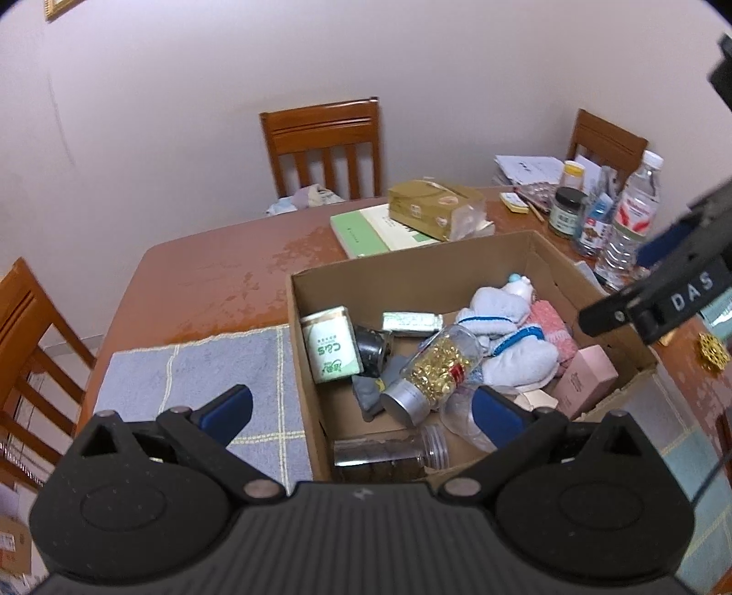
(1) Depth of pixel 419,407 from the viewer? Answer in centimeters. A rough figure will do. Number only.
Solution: 25
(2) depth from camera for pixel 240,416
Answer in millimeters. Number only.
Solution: 125
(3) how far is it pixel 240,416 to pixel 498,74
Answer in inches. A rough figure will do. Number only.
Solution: 54
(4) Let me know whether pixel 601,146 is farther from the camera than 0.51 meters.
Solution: yes
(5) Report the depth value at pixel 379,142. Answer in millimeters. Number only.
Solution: 1062
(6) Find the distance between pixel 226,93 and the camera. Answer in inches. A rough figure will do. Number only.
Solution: 35
